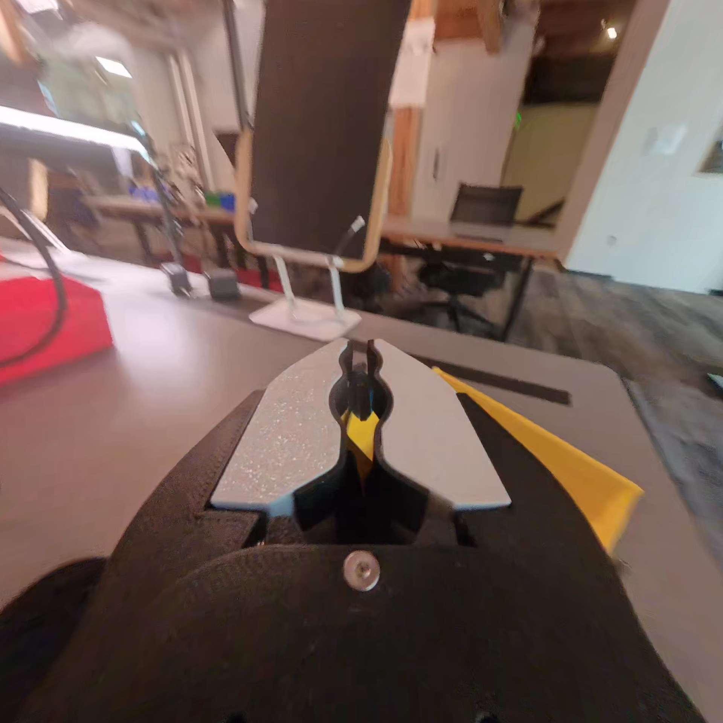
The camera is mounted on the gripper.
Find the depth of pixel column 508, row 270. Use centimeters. 159.7
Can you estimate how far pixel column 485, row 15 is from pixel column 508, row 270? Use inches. 189.5
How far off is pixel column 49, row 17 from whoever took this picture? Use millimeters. 3613
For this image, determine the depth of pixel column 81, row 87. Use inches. 169.7
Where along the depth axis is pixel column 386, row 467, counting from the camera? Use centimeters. 7.2
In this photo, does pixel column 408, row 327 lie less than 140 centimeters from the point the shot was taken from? yes
